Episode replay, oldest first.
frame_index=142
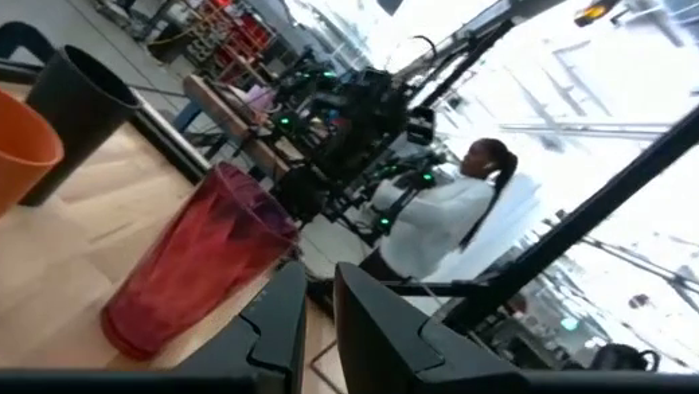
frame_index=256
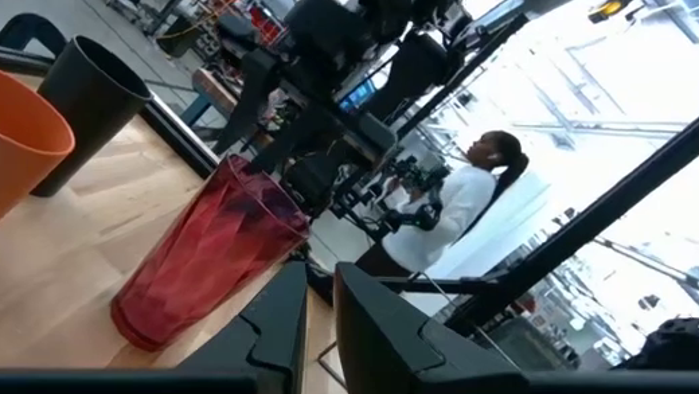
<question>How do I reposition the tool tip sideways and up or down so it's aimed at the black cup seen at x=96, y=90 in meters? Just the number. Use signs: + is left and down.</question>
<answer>[0.160, -0.026]</answer>
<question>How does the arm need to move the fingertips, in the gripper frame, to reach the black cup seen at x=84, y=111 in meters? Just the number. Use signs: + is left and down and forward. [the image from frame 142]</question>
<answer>[0.172, -0.011, 0.253]</answer>
